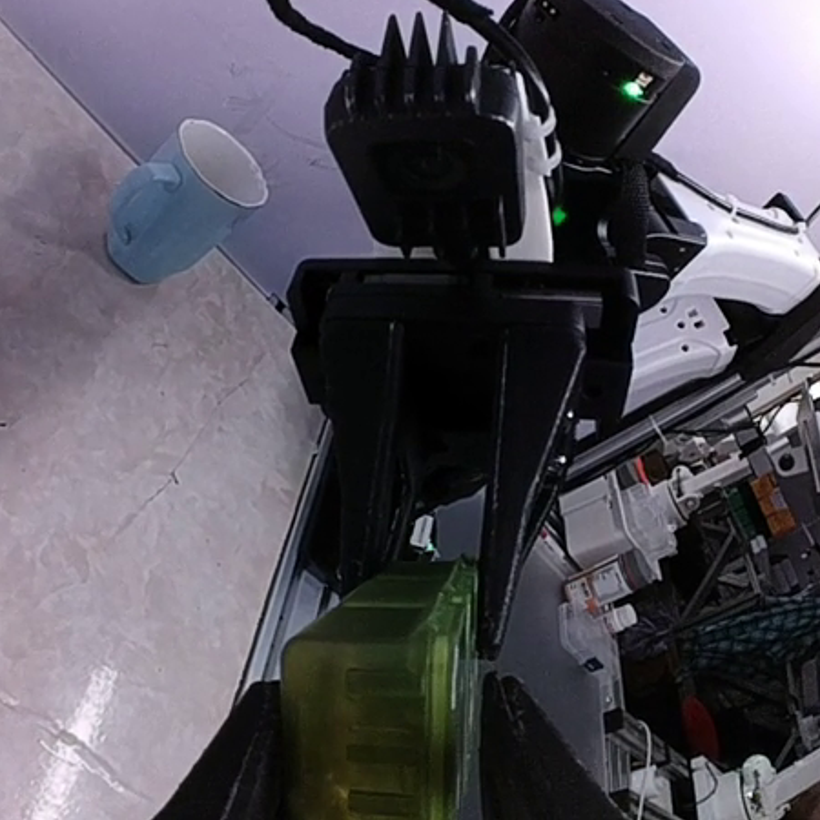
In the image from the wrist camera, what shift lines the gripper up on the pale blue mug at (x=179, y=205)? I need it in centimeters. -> 12.9 centimetres left, 2.0 centimetres up
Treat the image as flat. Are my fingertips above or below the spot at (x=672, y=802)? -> above
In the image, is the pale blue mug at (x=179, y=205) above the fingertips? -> yes
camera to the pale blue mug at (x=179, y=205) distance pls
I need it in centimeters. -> approx. 39.8 centimetres
